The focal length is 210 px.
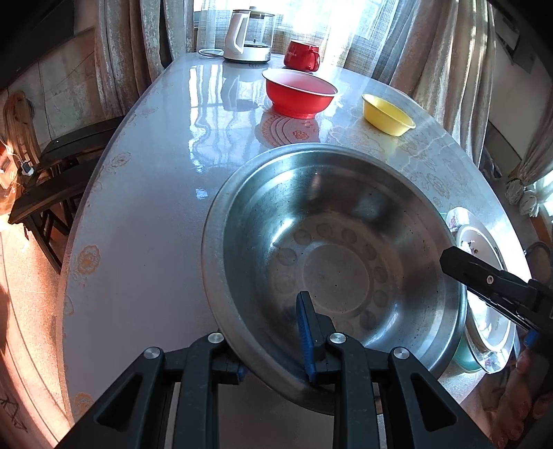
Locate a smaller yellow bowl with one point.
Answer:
(387, 113)

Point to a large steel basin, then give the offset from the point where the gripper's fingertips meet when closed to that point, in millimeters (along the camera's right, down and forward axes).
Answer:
[331, 269], offset (39, -15, 13)

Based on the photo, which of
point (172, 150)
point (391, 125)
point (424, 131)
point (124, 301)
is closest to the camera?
point (124, 301)

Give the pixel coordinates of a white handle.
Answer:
(235, 33)

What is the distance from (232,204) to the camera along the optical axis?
0.11m

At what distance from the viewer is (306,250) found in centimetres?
14.9

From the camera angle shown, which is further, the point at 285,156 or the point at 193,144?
the point at 193,144

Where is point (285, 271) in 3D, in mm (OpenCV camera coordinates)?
(7, 20, 139)

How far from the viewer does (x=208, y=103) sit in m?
0.26

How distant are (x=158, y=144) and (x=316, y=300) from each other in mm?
227

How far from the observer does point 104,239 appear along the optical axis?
5.26 inches

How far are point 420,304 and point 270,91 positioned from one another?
0.949ft

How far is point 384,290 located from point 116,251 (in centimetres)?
20.7

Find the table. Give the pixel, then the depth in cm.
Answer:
[149, 221], 15.0 cm

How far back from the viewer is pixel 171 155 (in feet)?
0.62

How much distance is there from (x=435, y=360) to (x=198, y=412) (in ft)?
0.39

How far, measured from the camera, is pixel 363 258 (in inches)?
5.89

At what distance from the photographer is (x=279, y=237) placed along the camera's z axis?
0.490 feet

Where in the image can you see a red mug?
(301, 54)

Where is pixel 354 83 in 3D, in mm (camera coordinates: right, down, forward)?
(240, -478, 473)

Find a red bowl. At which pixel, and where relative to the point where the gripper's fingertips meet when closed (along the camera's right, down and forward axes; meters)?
(299,92), offset (0.030, -0.217, 0.079)

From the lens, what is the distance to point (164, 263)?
137 mm
